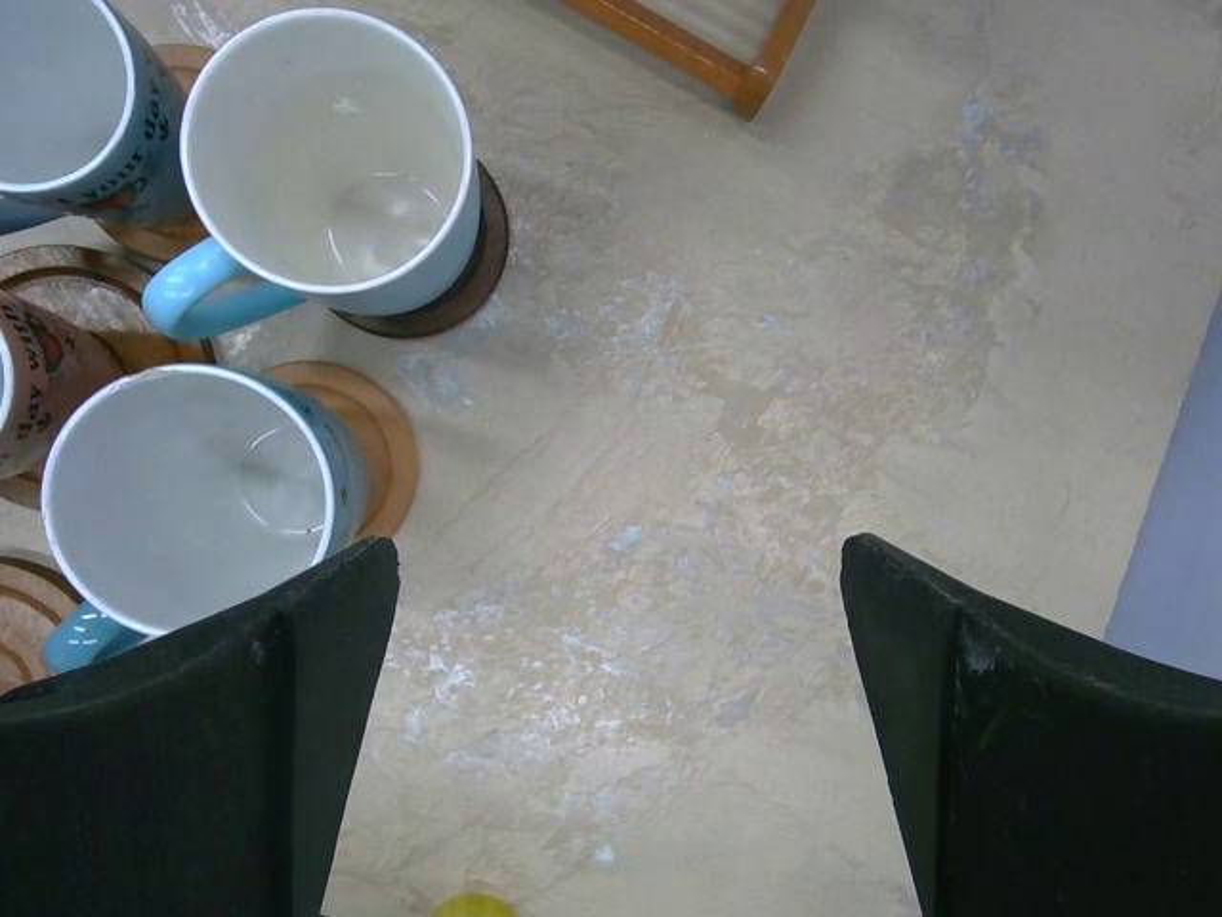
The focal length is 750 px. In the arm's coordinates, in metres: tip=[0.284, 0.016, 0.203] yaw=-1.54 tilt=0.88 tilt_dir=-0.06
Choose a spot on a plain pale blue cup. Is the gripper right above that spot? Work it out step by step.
Plain pale blue cup: pixel (201, 482)
Going straight down, the gripper lands at: (574, 496)
Gap right in the picture ≈ -0.145 m
Gap up in the picture ≈ 0.009 m
Picture right, in the arm's axes = (cos(yaw), sin(yaw)) = (cos(-1.54), sin(-1.54)) = (0.031, -1.000)
Picture up, in the arm's axes = (-sin(yaw), cos(yaw)) = (1.000, 0.031)
Move = gap right * picture right + gap up * picture up = -0.145 * (0.031, -1.000) + 0.009 * (1.000, 0.031) = (0.005, 0.145) m
New position = tip + move = (0.284, 0.016) + (0.005, 0.145) = (0.289, 0.161) m
Distance to move = sqrt(0.005^2 + 0.145^2) = 0.145 m
Lined up (within 0.02 m)? 0.145 >= 0.02, so no
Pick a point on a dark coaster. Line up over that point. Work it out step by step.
Dark coaster: pixel (472, 287)
Going straight down, the gripper lands at: (574, 496)
Gap right in the picture ≈ -0.044 m
Gap up in the picture ≈ 0.091 m
Picture right, in the arm's axes = (cos(yaw), sin(yaw)) = (cos(-1.54), sin(-1.54)) = (0.031, -1.000)
Picture up, in the arm's axes = (-sin(yaw), cos(yaw)) = (1.000, 0.031)
Move = gap right * picture right + gap up * picture up = -0.044 * (0.031, -1.000) + 0.091 * (1.000, 0.031) = (0.090, 0.047) m
New position = tip + move = (0.284, 0.016) + (0.090, 0.047) = (0.374, 0.063) m
Distance to move = sqrt(0.090^2 + 0.047^2) = 0.102 m
Lined up before moving (within 0.02 m)? 0.102 >= 0.02, so no
